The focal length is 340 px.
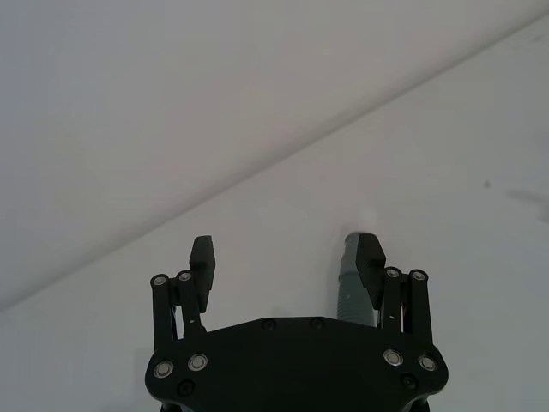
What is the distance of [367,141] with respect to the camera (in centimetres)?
37.6

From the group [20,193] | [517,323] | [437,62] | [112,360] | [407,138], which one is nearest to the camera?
[517,323]

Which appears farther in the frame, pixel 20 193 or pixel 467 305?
pixel 20 193

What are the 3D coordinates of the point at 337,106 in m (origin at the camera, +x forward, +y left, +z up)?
(0.402, -0.076, 0.120)

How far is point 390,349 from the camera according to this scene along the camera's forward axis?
0.321 ft

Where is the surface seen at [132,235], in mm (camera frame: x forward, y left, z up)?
(365, 153, -31)

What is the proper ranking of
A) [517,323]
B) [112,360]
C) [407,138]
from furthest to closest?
1. [407,138]
2. [112,360]
3. [517,323]

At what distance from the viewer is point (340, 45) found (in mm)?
356

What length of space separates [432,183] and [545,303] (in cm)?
13.1

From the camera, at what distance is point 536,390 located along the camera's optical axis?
0.18 m

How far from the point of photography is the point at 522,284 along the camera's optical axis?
8.82 inches

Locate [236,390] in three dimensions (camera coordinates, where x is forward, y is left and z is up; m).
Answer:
(0.087, 0.010, -0.048)

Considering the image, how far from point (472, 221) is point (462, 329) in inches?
3.78

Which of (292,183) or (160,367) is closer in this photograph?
(160,367)

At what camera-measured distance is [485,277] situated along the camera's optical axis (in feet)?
0.77

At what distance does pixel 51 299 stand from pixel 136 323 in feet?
0.33

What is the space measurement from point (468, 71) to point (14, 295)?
1.863ft

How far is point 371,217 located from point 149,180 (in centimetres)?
22.5

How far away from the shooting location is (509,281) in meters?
0.23

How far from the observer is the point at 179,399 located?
0.09m

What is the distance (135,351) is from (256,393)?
20.1 cm

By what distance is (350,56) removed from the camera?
370 mm

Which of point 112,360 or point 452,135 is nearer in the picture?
point 112,360
